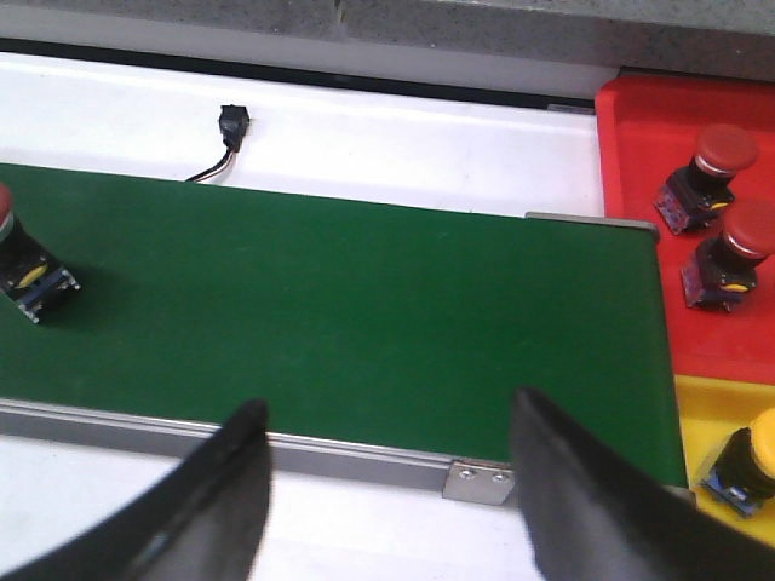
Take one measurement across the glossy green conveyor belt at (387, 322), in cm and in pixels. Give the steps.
Physical size ≈ 31.5 cm
Opposite edges: (84, 285), (669, 358)
Apparent size = √((669 - 84)² + (358 - 285)²) = 590 px
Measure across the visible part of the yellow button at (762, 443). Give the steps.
Physical size ≈ 2.6 cm
Opposite edges: (762, 413), (762, 470)
Apparent size = 470 - 413 = 57 px
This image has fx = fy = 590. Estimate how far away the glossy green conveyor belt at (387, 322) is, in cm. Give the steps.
Distance from the camera = focal length × physical size / apparent size = 590 × 31.5 / 590 = 31.5 cm
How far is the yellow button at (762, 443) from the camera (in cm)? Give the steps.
Distance from the camera = focal length × physical size / apparent size = 590 × 2.6 / 57 = 26.9 cm
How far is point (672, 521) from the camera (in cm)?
7.0
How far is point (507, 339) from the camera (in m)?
0.32
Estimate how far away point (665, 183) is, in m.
0.43
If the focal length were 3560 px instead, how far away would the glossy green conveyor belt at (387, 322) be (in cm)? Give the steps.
Distance from the camera = focal length × physical size / apparent size = 3560 × 31.5 / 590 = 190.1 cm
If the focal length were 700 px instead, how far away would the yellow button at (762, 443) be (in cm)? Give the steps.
Distance from the camera = focal length × physical size / apparent size = 700 × 2.6 / 57 = 31.9 cm
